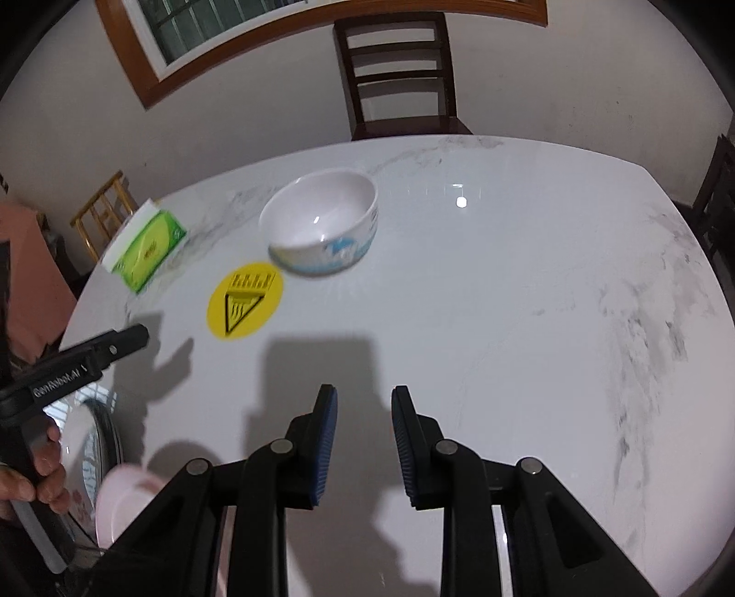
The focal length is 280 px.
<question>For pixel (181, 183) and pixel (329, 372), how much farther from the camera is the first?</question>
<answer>about 31.3in</answer>
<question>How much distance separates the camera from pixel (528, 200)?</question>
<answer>about 11.0in</answer>
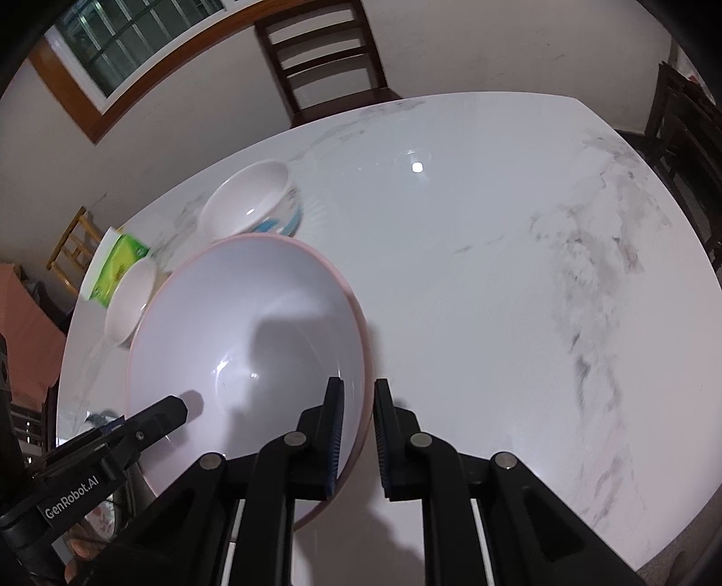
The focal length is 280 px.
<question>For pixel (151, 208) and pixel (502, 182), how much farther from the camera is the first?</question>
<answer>about 8.8in</answer>
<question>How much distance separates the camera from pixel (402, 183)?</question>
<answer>about 11.0in</answer>
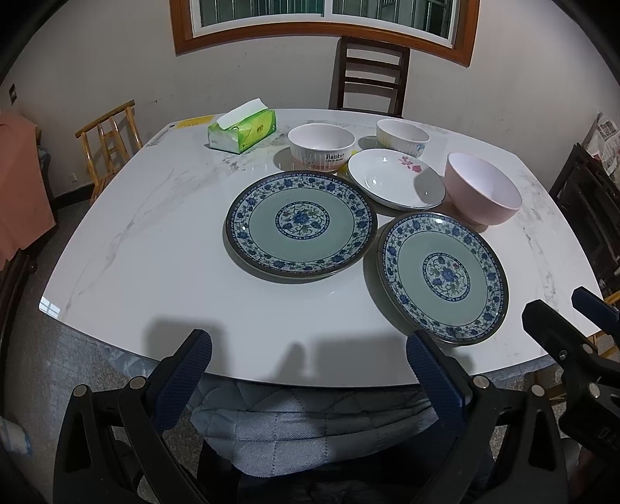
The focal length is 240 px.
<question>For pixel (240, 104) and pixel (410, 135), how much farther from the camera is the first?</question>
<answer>about 22.8in</answer>
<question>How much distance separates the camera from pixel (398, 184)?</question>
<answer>about 15.2in</answer>
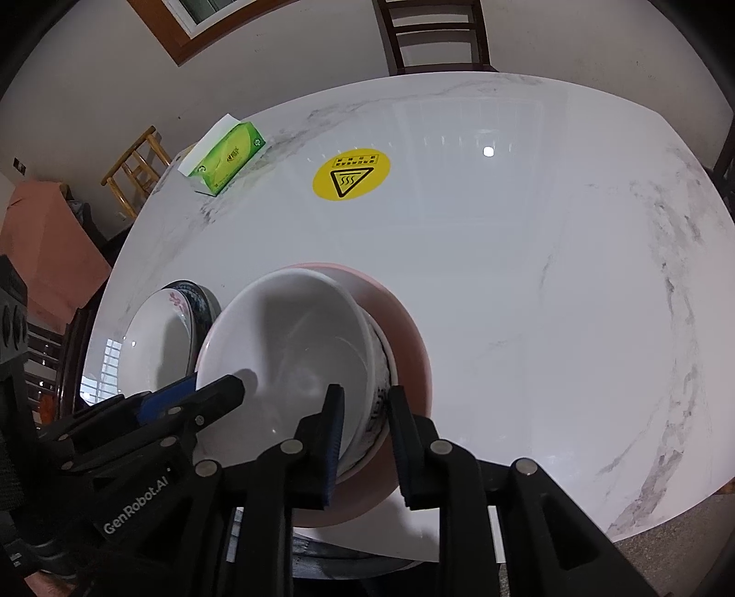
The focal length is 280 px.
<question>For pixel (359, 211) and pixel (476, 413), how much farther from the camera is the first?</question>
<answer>about 3.9in</answer>
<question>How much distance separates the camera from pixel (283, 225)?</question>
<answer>about 12.1in</answer>
